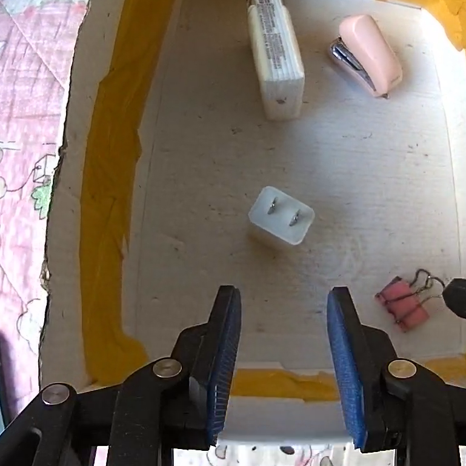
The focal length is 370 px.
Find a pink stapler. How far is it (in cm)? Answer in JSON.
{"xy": [368, 54], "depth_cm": 23.8}
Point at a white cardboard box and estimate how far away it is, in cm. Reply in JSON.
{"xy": [79, 137], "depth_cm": 13.0}
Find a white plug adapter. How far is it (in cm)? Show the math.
Pixel: (281, 216)
Opposite edges: (254, 203), (307, 233)
Size in the image = sqrt((307 - 254)**2 + (233 - 203)**2) = 61 px
True size ~ 3.1 cm
Depth = focal length * true size / size in the image = 370 * 3.1 / 61 = 18.8 cm
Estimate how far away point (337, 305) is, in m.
0.11
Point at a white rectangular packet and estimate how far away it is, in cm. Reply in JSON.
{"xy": [275, 62], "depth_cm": 20.2}
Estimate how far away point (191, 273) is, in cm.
21.8
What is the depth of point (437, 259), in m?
0.24
